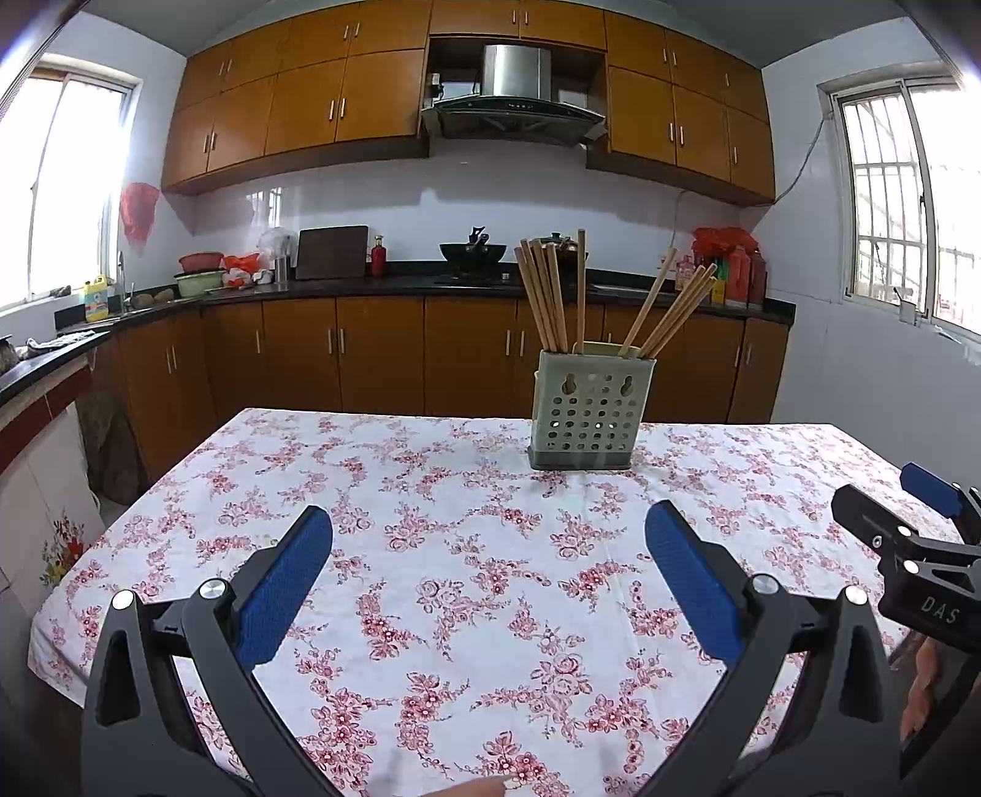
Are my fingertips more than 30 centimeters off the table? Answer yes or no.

no

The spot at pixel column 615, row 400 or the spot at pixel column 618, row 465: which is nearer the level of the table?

It's the spot at pixel column 618, row 465.

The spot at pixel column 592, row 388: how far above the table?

Its height is 10.3 centimeters.

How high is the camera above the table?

It's 22.9 centimeters up.

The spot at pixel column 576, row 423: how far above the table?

It's 6.0 centimeters up.

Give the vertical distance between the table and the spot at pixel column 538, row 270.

It's 22.6 centimeters up.

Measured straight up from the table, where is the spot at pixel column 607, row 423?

Its height is 6.1 centimeters.

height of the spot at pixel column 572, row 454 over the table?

It's 2.0 centimeters up.

